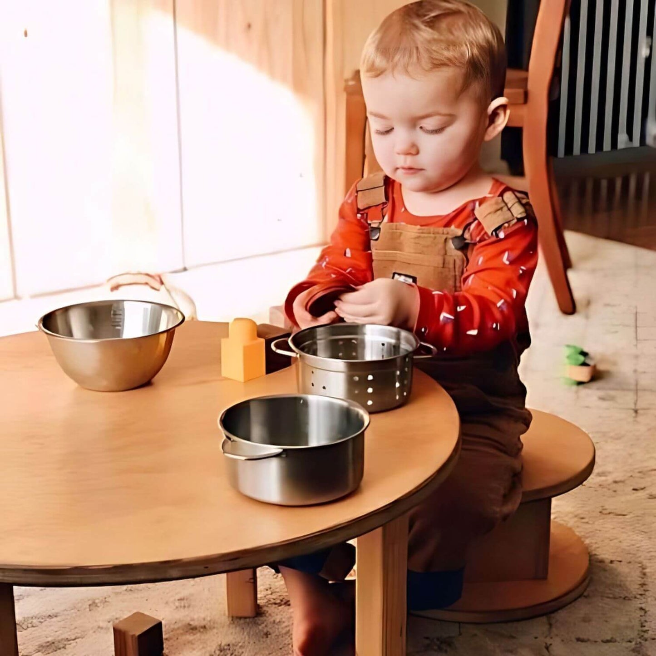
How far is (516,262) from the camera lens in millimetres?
1066

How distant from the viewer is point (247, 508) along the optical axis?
2.20 ft

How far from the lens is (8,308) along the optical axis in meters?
2.24

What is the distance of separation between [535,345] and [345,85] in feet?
2.99

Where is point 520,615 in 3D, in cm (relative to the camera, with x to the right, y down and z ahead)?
(23, 35, 118)

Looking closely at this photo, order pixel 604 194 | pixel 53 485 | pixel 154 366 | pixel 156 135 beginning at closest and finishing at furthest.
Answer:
pixel 53 485, pixel 154 366, pixel 156 135, pixel 604 194

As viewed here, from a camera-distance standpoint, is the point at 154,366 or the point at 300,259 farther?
the point at 300,259

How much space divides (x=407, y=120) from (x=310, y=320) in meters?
0.24

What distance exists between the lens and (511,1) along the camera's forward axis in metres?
3.36

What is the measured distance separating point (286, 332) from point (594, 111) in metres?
3.64

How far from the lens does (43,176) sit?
2299 millimetres

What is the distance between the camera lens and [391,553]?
30.4 inches

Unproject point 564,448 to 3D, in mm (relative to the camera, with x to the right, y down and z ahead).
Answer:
(301, 153, 1231)

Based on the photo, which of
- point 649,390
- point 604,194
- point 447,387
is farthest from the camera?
point 604,194

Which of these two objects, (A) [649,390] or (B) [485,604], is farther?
(A) [649,390]

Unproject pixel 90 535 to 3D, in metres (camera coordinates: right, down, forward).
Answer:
(-0.15, 0.13, 0.63)

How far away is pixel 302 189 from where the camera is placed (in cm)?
267

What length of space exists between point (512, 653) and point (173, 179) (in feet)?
5.44

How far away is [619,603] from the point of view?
1217 mm

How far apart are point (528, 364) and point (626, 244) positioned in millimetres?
1221

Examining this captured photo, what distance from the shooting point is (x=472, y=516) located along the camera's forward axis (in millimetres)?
1020

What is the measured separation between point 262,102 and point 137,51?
38cm
